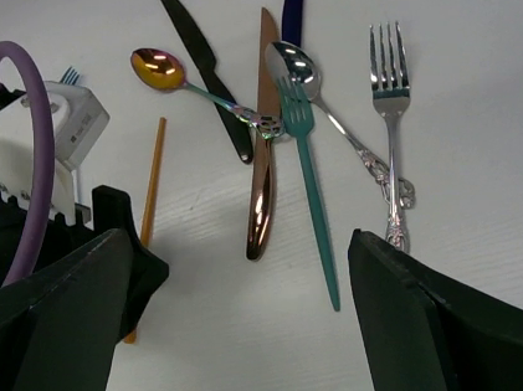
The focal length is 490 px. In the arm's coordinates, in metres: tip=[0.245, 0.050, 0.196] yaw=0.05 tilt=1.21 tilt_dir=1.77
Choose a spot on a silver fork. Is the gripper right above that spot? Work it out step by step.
Silver fork: pixel (388, 78)
Where the gripper would land: (346, 293)
Gap right in the image: about 0.041 m
Gap up in the image: about 0.151 m
Image right, in the arm's axes = (cos(yaw), sin(yaw)) = (cos(0.05), sin(0.05)) = (0.999, 0.050)
Image up, in the arm's axes = (-sin(yaw), cos(yaw)) = (-0.050, 0.999)
Move = gap right * image right + gap up * image up = 0.041 * (0.999, 0.050) + 0.151 * (-0.050, 0.999) = (0.033, 0.153) m
New position = tip + move = (0.245, 0.050) + (0.033, 0.153) = (0.278, 0.203) m
Length of the move = sqrt(0.033^2 + 0.153^2) = 0.157 m
Lined up (within 0.02 m)? 0.157 >= 0.02, so no
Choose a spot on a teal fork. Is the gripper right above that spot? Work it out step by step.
Teal fork: pixel (297, 109)
Where the gripper would land: (346, 293)
Gap right in the image: about -0.028 m
Gap up in the image: about 0.138 m
Image right, in the arm's axes = (cos(yaw), sin(yaw)) = (cos(0.05), sin(0.05)) = (0.999, 0.050)
Image up, in the arm's axes = (-sin(yaw), cos(yaw)) = (-0.050, 0.999)
Move = gap right * image right + gap up * image up = -0.028 * (0.999, 0.050) + 0.138 * (-0.050, 0.999) = (-0.035, 0.136) m
New position = tip + move = (0.245, 0.050) + (-0.035, 0.136) = (0.210, 0.186) m
Length of the move = sqrt((-0.035)^2 + 0.136^2) = 0.140 m
Lined up (within 0.02 m)? 0.140 >= 0.02, so no
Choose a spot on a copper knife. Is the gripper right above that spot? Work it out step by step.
Copper knife: pixel (261, 205)
Where the gripper would land: (346, 293)
Gap right in the image: about -0.058 m
Gap up in the image: about 0.065 m
Image right, in the arm's axes = (cos(yaw), sin(yaw)) = (cos(0.05), sin(0.05)) = (0.999, 0.050)
Image up, in the arm's axes = (-sin(yaw), cos(yaw)) = (-0.050, 0.999)
Move = gap right * image right + gap up * image up = -0.058 * (0.999, 0.050) + 0.065 * (-0.050, 0.999) = (-0.061, 0.062) m
New position = tip + move = (0.245, 0.050) + (-0.061, 0.062) = (0.184, 0.112) m
Length of the move = sqrt((-0.061)^2 + 0.062^2) = 0.087 m
Lined up (within 0.02 m)? 0.087 >= 0.02, so no
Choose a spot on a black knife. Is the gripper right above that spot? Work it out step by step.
Black knife: pixel (193, 37)
Where the gripper would land: (346, 293)
Gap right in the image: about -0.119 m
Gap up in the image: about 0.224 m
Image right, in the arm's axes = (cos(yaw), sin(yaw)) = (cos(0.05), sin(0.05)) = (0.999, 0.050)
Image up, in the arm's axes = (-sin(yaw), cos(yaw)) = (-0.050, 0.999)
Move = gap right * image right + gap up * image up = -0.119 * (0.999, 0.050) + 0.224 * (-0.050, 0.999) = (-0.130, 0.218) m
New position = tip + move = (0.245, 0.050) + (-0.130, 0.218) = (0.115, 0.268) m
Length of the move = sqrt((-0.130)^2 + 0.218^2) = 0.254 m
Lined up (within 0.02 m)? 0.254 >= 0.02, so no
